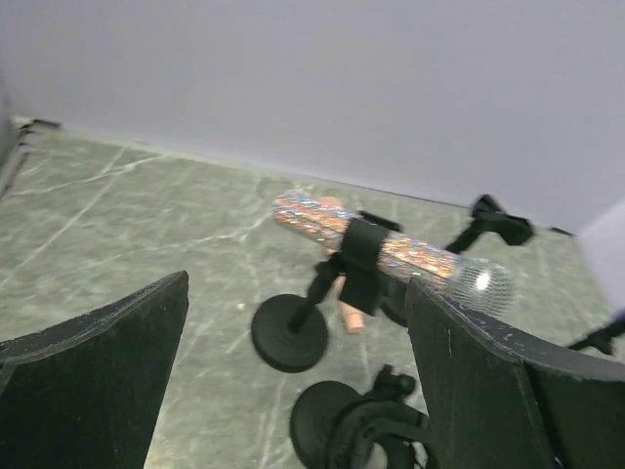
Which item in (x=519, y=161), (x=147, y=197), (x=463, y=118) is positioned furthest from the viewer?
(x=519, y=161)

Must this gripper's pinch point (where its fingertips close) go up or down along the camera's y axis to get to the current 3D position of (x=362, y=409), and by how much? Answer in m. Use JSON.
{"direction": "down", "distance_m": 0.122}

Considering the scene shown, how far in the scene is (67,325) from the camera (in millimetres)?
93

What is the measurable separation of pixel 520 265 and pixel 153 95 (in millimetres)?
760

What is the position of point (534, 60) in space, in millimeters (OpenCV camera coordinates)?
(341, -270, 577)

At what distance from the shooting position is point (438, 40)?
547 mm

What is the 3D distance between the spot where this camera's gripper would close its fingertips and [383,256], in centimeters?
19.3

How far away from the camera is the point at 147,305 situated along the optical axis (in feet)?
0.376

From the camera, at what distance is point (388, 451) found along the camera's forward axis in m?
0.339

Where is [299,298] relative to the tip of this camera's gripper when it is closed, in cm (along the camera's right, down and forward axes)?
(-1.1, 7.0, 39.9)

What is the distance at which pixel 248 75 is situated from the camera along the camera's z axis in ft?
1.891

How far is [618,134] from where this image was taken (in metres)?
0.696

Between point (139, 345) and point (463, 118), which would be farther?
point (463, 118)

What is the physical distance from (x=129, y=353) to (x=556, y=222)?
102.4cm

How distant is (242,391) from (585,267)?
822 mm

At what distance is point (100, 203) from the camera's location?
0.552 meters

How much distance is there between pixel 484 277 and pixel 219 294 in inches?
14.04

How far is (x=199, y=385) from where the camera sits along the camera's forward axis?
44.9 centimetres

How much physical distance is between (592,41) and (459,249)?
373 millimetres

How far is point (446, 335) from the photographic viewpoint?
9.9cm

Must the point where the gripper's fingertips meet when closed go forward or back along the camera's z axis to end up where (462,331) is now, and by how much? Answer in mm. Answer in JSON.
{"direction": "back", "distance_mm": 60}

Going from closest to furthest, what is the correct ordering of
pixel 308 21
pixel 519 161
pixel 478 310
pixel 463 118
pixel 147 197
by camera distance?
pixel 478 310
pixel 308 21
pixel 147 197
pixel 463 118
pixel 519 161

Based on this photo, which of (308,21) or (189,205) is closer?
(308,21)

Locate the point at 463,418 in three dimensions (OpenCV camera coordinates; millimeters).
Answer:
(36, 43, 89)

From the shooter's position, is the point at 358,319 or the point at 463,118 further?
the point at 463,118

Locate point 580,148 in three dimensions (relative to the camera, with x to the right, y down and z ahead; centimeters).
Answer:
(51.3, -16.9, 72.0)

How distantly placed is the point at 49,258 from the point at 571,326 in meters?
0.877
